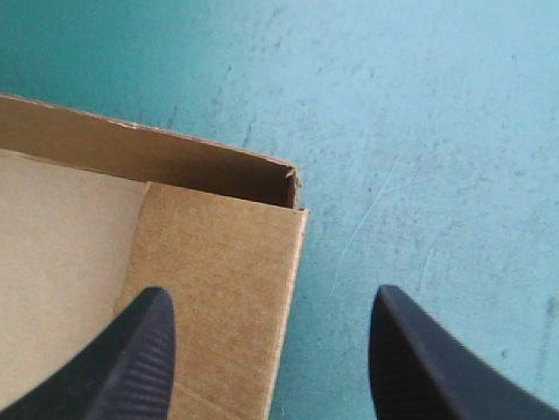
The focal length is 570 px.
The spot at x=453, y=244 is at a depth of 33.4 cm.
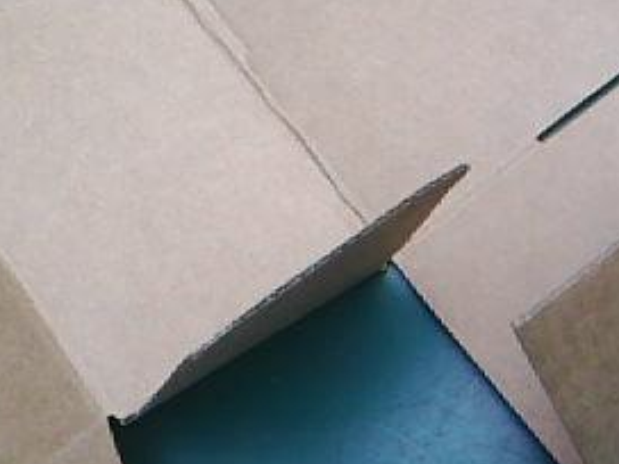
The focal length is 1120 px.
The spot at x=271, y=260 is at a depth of 35.6 cm.
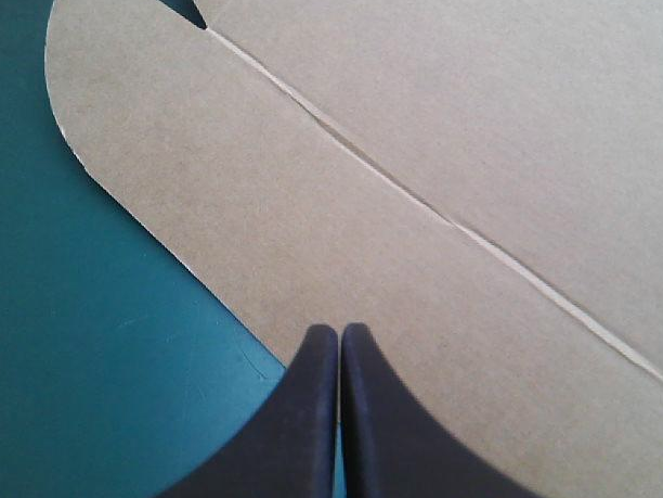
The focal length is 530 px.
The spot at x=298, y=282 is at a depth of 26.3 cm.
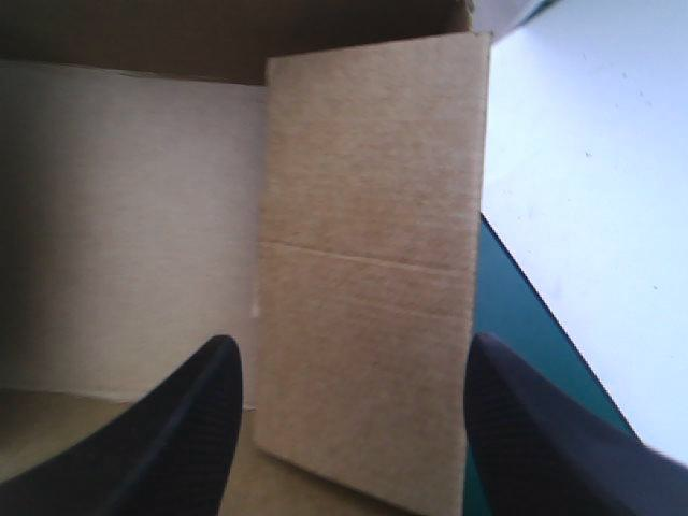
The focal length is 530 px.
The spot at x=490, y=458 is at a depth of 10.3 cm.
